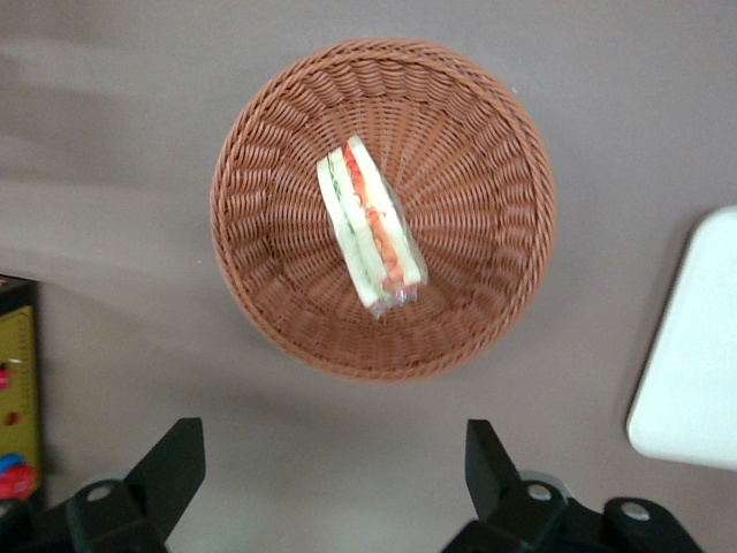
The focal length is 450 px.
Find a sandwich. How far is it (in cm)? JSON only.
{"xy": [370, 225], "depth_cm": 33.7}
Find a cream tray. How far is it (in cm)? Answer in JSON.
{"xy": [697, 346], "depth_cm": 45.2}
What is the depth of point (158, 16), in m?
0.39
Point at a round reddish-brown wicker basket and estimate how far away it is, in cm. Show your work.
Location: (485, 183)
Endpoints: (212, 210), (554, 210)
Span in the image = 554 - 212 = 342 px
Physical span ≈ 28.8 cm
Distance from the camera = focal length * physical span / span in the image = 450 * 28.8 / 342 = 37.9 cm
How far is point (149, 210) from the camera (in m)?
0.44
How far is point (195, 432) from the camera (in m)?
0.14
